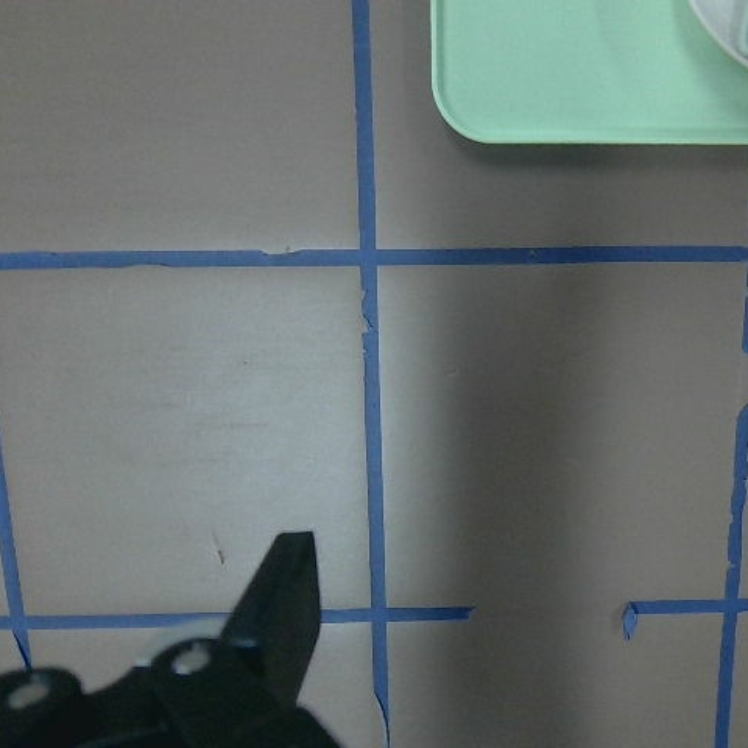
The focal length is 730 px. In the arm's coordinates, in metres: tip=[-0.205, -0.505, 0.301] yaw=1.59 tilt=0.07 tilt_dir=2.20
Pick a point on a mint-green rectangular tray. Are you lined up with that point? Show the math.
Mint-green rectangular tray: pixel (529, 70)
Spot straight below the gripper: (484, 353)
Gap right in the image ≈ 0.027 m
Gap up in the image ≈ 0.166 m
Image right, in the arm's axes = (cos(yaw), sin(yaw)) = (cos(1.59), sin(1.59)) = (-0.019, 1.000)
Image up, in the arm's axes = (-sin(yaw), cos(yaw)) = (-1.000, -0.019)
Move = gap right × image right + gap up × image up = 0.027 × (-0.019, 1.000) + 0.166 × (-1.000, -0.019) = (-0.167, 0.024) m
Target = tip + move = (-0.205, -0.505) + (-0.167, 0.024) = (-0.372, -0.481) m
Distance to move = √((-0.167)² + 0.024²) = 0.169 m
Lined up (within 0.02 m)? 0.169 ≥ 0.02, so no
